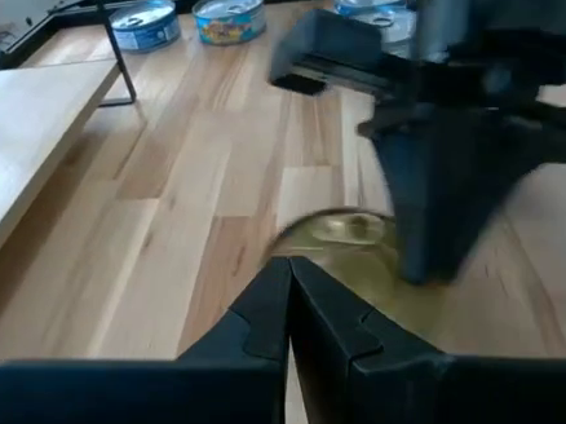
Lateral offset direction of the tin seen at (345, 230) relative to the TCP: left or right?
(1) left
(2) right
2

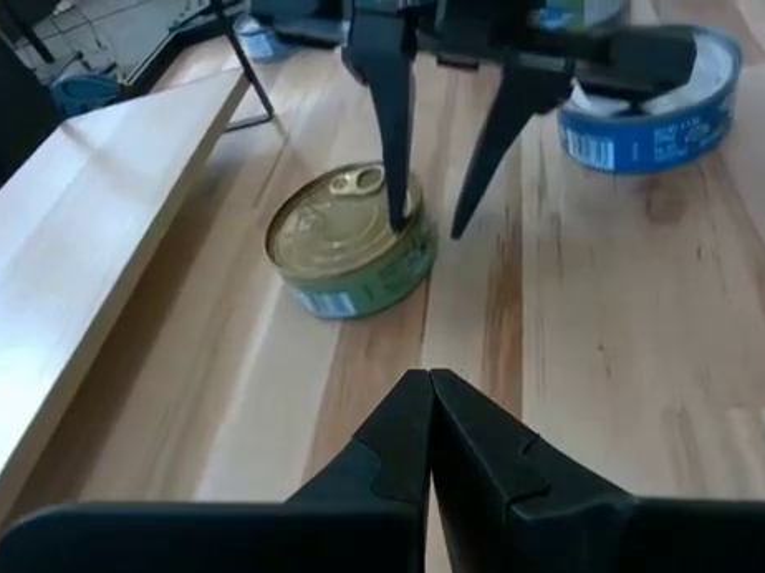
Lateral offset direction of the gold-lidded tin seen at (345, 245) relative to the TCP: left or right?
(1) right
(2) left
2

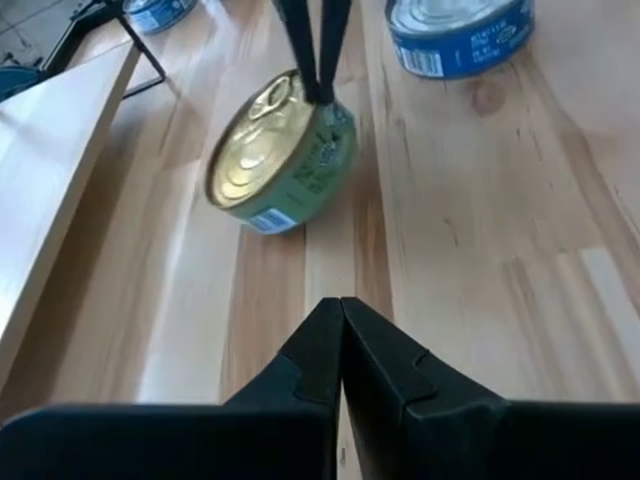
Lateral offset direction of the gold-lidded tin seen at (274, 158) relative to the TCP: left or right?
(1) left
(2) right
1

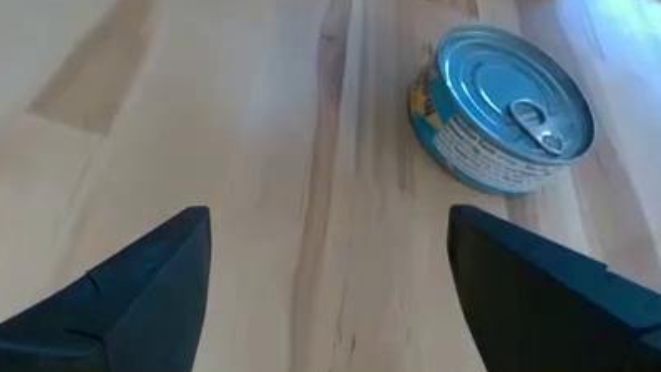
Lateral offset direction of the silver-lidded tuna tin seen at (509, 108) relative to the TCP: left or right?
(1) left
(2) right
2

